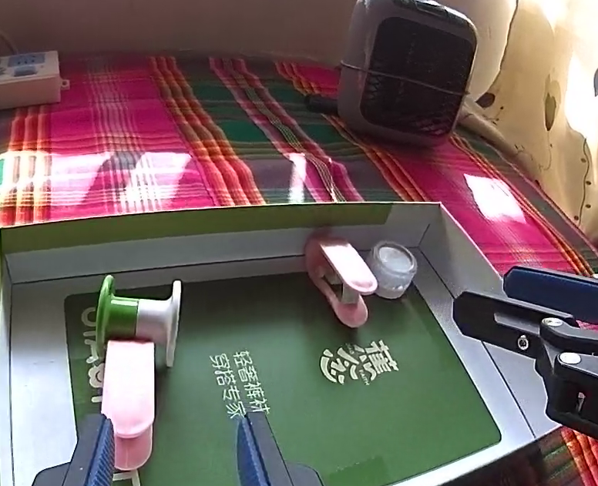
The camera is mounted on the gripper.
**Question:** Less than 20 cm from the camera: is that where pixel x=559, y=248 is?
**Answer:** no

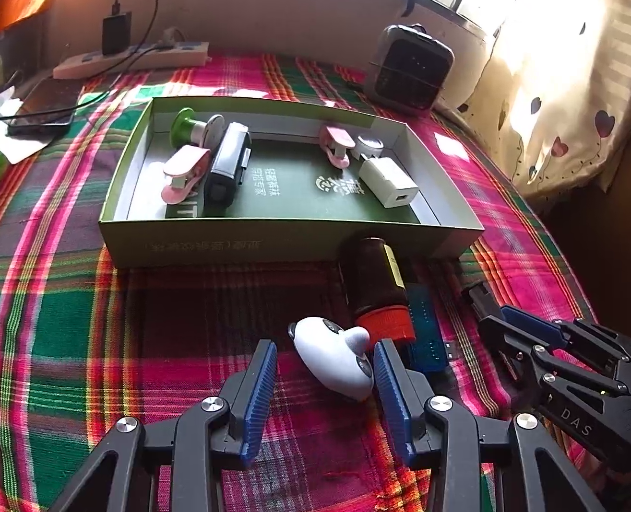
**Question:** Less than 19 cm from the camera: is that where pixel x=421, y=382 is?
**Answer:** yes

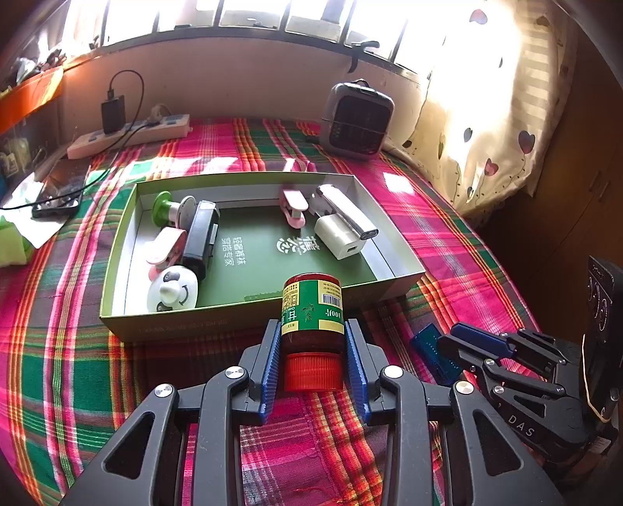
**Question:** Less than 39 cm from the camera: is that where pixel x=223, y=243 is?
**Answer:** yes

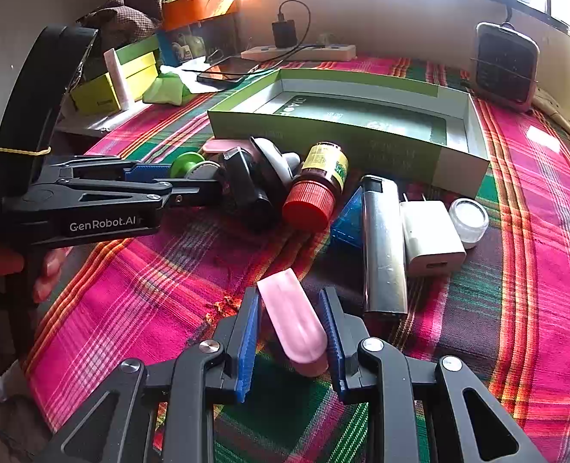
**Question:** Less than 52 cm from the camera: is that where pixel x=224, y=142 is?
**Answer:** yes

